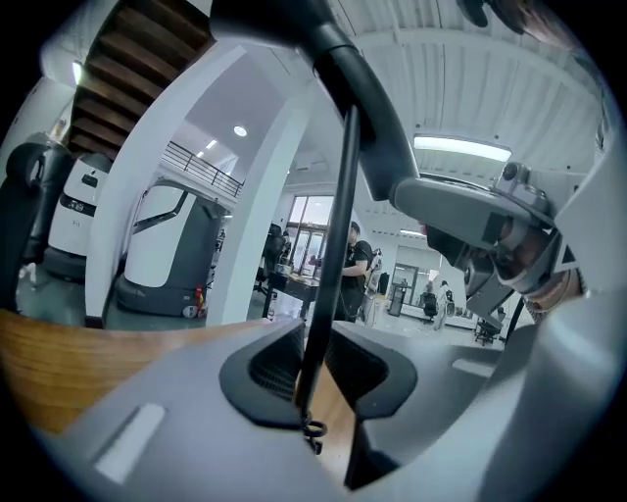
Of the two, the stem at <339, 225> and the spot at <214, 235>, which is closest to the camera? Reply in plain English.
That would be the stem at <339, 225>.

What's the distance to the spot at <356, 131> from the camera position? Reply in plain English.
Approximately 7.9 centimeters.

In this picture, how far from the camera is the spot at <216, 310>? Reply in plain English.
The depth is 91.4 centimeters.

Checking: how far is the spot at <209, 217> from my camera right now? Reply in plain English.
Depth: 106.9 centimeters.

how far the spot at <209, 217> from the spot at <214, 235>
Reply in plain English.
They're about 16.9 centimeters apart.

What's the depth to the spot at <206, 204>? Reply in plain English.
I'd say 102.6 centimeters.

